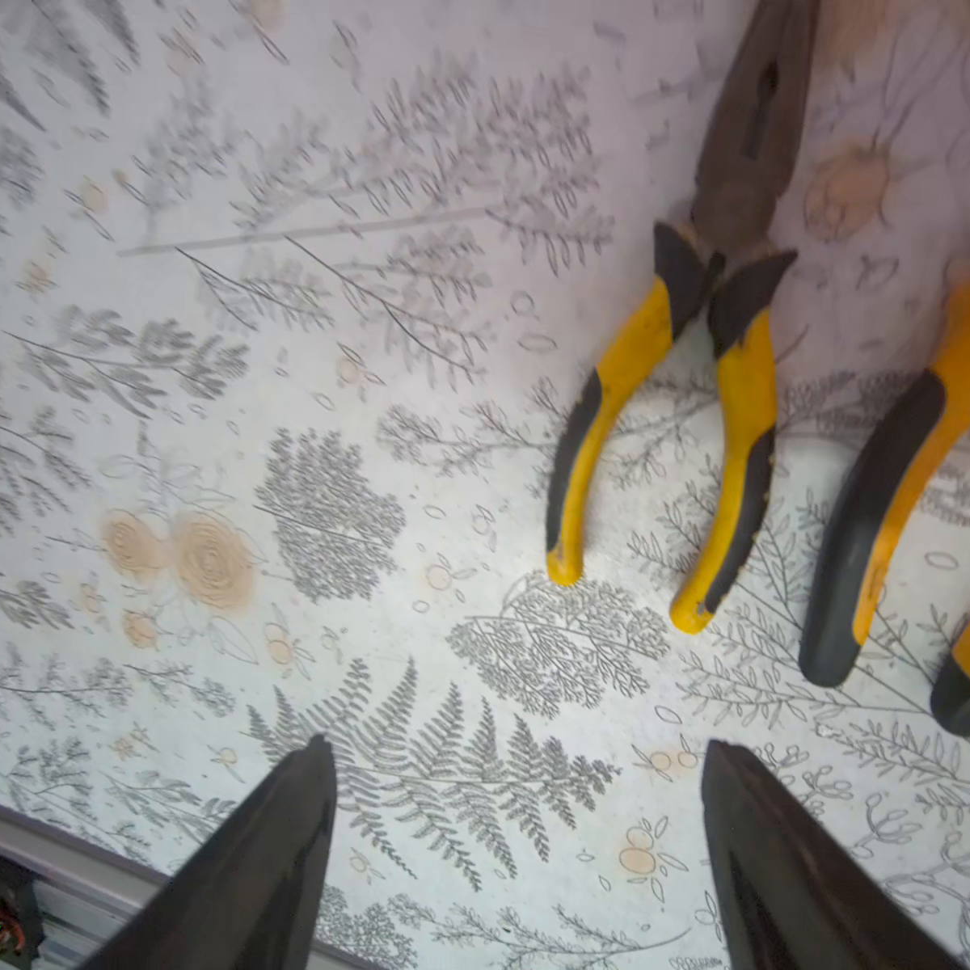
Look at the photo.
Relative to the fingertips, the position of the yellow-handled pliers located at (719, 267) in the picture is higher.
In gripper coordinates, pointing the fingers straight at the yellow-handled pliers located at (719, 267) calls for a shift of 0.050 metres right and 0.071 metres up.
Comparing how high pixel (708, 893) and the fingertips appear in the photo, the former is lower.
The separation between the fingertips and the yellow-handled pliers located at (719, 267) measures 0.117 metres.
